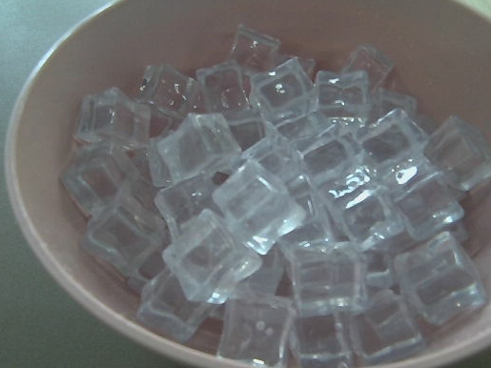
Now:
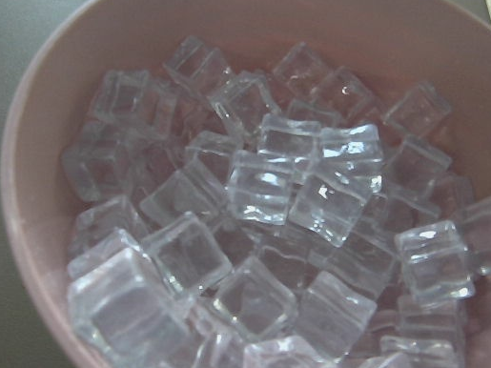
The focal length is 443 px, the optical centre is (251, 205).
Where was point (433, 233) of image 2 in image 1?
moved
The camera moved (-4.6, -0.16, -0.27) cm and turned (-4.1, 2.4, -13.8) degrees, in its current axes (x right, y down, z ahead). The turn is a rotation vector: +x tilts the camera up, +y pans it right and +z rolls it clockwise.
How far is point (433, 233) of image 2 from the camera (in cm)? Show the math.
Same point in image 1: it moved, so can't triangulate
Estimated depth: about 20.1 cm
